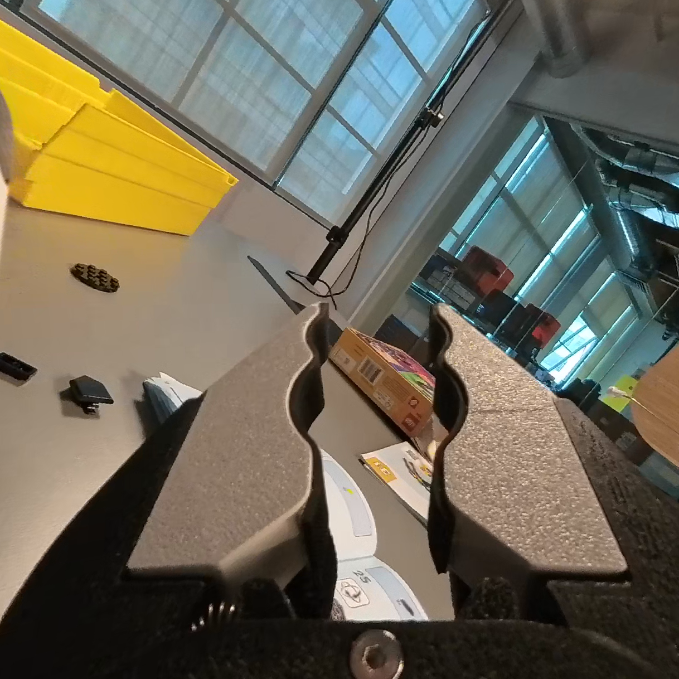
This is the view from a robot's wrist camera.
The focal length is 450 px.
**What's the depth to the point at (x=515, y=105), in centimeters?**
347.5 cm.

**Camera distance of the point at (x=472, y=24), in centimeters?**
341.6 cm.

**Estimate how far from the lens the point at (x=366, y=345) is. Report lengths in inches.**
20.4 in.

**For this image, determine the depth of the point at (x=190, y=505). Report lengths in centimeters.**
7.4 cm.

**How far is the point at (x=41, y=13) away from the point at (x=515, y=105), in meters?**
3.060 m.

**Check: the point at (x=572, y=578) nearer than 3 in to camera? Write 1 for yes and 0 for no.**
1

